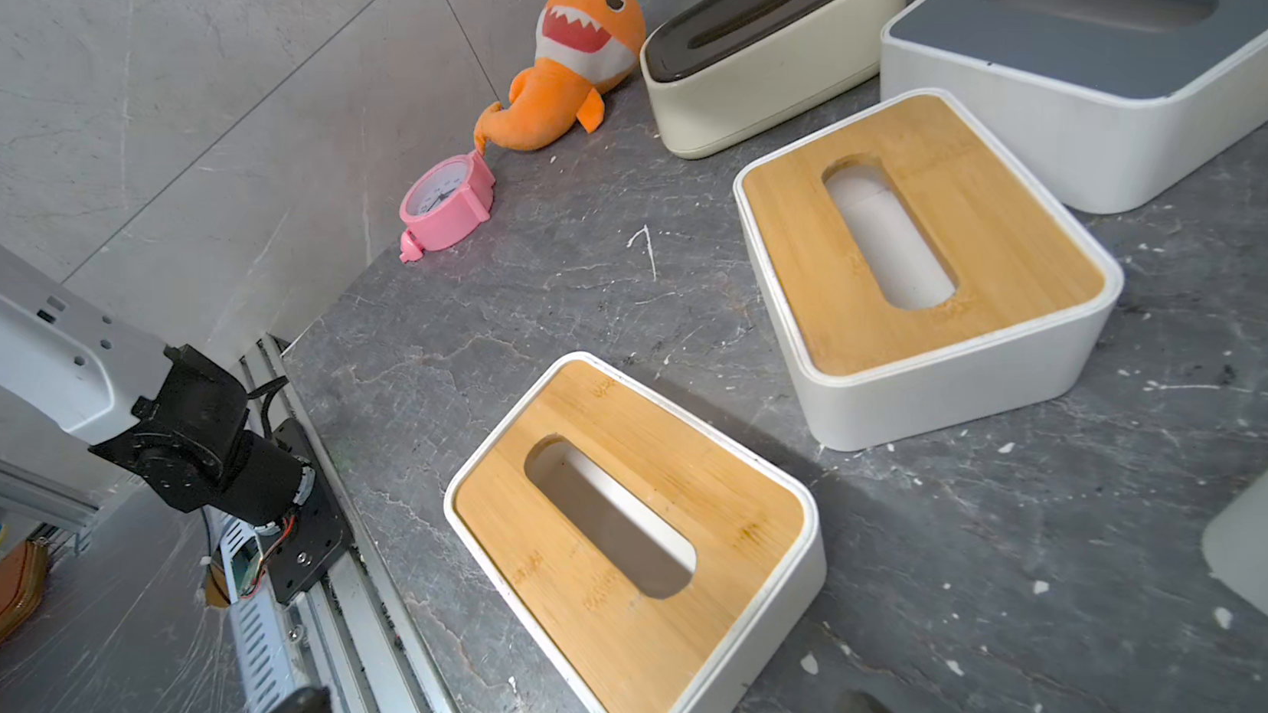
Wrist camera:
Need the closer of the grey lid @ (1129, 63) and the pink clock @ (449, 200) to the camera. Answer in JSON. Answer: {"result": "grey lid"}
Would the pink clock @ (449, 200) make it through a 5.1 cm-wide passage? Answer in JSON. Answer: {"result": false}
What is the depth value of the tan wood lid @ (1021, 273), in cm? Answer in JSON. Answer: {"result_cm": 22.5}
